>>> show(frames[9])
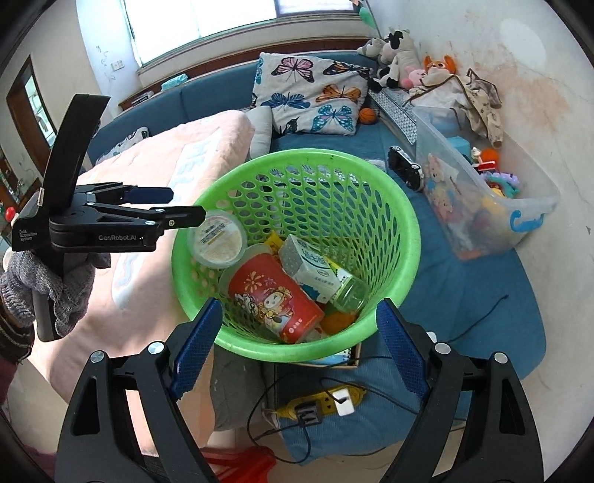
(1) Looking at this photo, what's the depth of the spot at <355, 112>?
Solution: 96.1 cm
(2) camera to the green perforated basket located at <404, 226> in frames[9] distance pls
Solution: 21.6 cm
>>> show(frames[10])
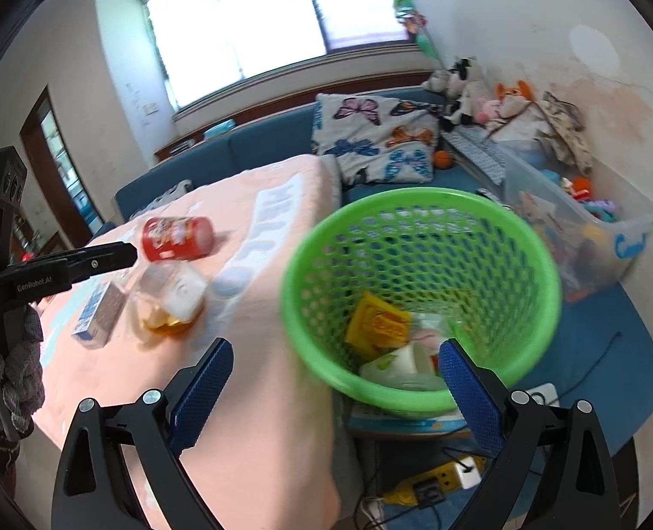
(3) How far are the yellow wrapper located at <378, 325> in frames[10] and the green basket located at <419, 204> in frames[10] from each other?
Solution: 17.5 cm
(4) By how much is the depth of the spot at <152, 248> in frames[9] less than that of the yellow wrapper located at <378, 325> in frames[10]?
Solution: 23.3 cm
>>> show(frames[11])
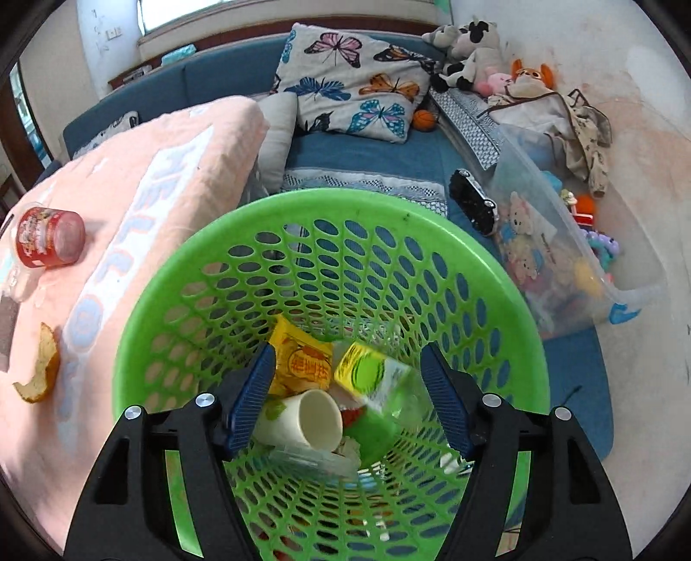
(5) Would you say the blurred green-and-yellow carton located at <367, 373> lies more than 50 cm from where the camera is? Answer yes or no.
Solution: No
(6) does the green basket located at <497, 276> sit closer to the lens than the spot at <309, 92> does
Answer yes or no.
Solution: Yes
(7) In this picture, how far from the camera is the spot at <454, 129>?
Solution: 77.1 cm
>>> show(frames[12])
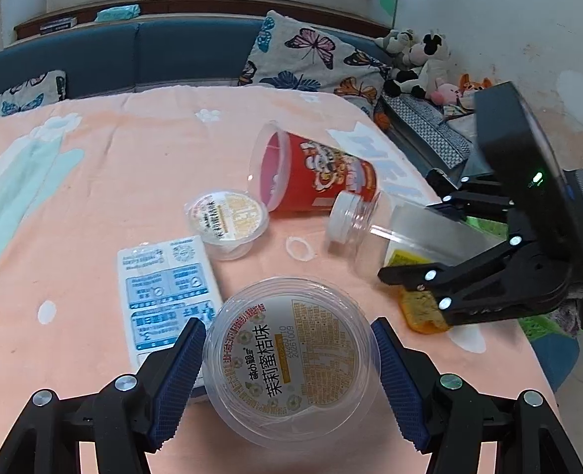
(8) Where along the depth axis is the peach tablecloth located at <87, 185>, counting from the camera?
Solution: 27.7 cm
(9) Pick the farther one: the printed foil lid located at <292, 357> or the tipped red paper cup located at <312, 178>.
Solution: The tipped red paper cup
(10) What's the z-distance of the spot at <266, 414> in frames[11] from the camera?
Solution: 24.5 cm
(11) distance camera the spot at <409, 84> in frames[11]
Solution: 78.7 cm
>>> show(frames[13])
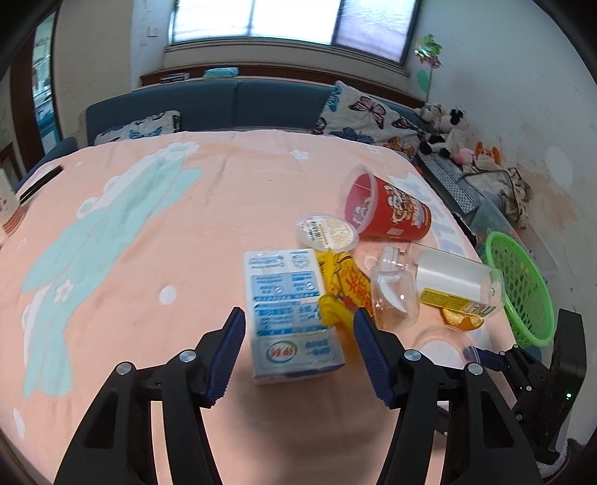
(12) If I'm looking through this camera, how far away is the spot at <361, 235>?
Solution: 29.0 cm
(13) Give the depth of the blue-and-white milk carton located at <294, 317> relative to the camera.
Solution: 16.2 cm
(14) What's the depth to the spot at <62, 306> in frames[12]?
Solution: 18.6 cm
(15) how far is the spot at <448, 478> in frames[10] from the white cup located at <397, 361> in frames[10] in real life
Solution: 22.6 cm
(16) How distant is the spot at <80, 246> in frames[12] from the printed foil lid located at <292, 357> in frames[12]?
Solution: 22.4 cm
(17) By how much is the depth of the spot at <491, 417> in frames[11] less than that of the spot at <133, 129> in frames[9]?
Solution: 105.2 cm
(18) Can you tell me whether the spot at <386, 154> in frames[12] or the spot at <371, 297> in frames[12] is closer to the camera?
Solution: The spot at <371, 297> in frames[12]
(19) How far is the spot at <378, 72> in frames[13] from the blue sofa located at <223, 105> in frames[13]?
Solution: 135.2 cm
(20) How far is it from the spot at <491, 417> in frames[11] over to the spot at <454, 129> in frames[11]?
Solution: 95.9 cm
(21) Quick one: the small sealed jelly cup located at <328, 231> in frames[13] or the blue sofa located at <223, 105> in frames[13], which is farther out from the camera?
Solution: The blue sofa
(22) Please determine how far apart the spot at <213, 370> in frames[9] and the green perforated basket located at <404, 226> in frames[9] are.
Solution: 29.0 cm
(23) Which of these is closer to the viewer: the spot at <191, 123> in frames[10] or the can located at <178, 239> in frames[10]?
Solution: The can located at <178, 239> in frames[10]
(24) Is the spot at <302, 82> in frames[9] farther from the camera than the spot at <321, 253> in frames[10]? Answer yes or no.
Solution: Yes
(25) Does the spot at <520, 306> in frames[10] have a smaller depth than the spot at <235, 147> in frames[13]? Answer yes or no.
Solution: Yes
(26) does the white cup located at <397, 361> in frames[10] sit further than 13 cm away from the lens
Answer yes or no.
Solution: Yes
